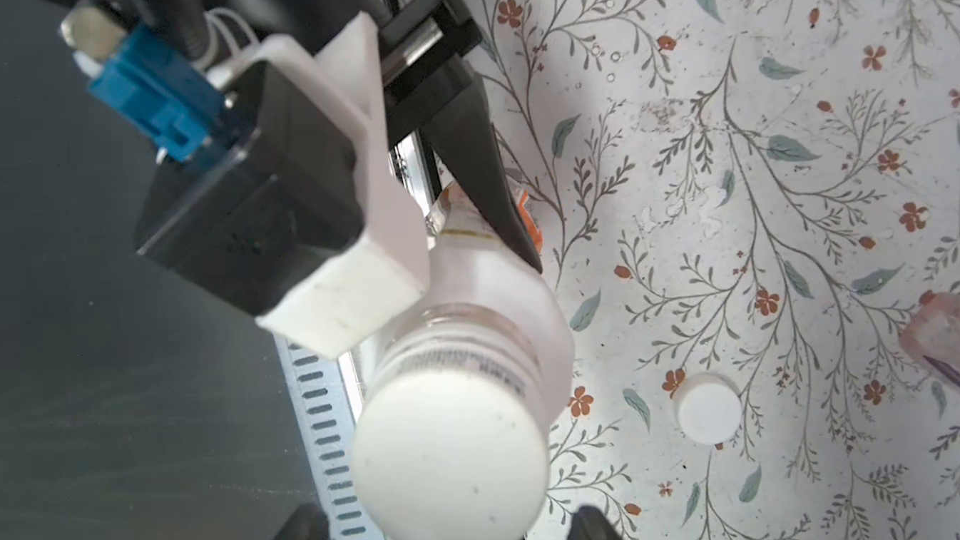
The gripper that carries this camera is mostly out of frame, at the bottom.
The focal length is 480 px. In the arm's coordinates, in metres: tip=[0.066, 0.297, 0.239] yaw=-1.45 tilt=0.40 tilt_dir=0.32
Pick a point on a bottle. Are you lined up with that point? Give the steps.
Bottle: at (470, 377)
Where the gripper would land: (451, 537)
Gap right in the picture ≈ 0.003 m
Gap up in the picture ≈ 0.033 m
Picture right, in the arm's axes = (cos(yaw), sin(yaw)) = (cos(-1.45), sin(-1.45)) = (0.121, -0.993)
Picture up, in the arm's axes = (-sin(yaw), cos(yaw)) = (0.993, 0.121)
Move = gap right × picture right + gap up × picture up = 0.003 × (0.121, -0.993) + 0.033 × (0.993, 0.121) = (0.033, 0.001) m
Goal = tip + move = (0.066, 0.297) + (0.033, 0.001) = (0.099, 0.298) m
Length of the move = √(0.033² + 0.001²) = 0.033 m
Lined up (within 0.02 m)? 0.033 ≥ 0.02, so no
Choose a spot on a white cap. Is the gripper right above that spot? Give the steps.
White cap: at (707, 401)
Where the gripper would land: (451, 537)
Gap right in the picture ≈ 0.146 m
Gap up in the picture ≈ -0.045 m, ignoring height (the point only appears above the landing spot because of the viewpoint)
Picture right, in the arm's axes = (cos(yaw), sin(yaw)) = (cos(-1.45), sin(-1.45)) = (0.121, -0.993)
Picture up, in the arm's axes = (-sin(yaw), cos(yaw)) = (0.993, 0.121)
Move = gap right × picture right + gap up × picture up = 0.146 × (0.121, -0.993) + (-0.045) × (0.993, 0.121) = (-0.027, -0.150) m
Goal = tip + move = (0.066, 0.297) + (-0.027, -0.150) = (0.039, 0.147) m
Length of the move = √((-0.027)² + (-0.150)²) = 0.152 m
Lined up (within 0.02 m)? 0.152 ≥ 0.02, so no
